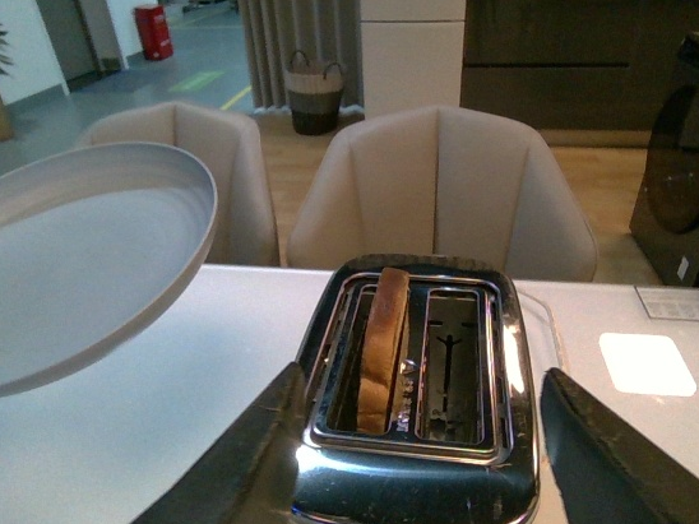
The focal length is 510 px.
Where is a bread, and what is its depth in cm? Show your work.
Location: (385, 342)
Endpoints: (362, 347), (399, 353)
Size in the image = sqrt((399 - 362)**2 + (353 - 347)**2) = 37 px
Actual size ~ 2.3 cm
Depth = focal length * actual size / size in the image = 510 * 2.3 / 37 = 31.7 cm
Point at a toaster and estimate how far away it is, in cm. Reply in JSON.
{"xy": [416, 469], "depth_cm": 26.7}
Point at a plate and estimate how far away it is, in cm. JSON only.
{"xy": [72, 264], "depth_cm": 32.5}
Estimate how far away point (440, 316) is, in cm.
40.8
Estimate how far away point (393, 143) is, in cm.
86.9
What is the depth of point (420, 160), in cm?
88.5
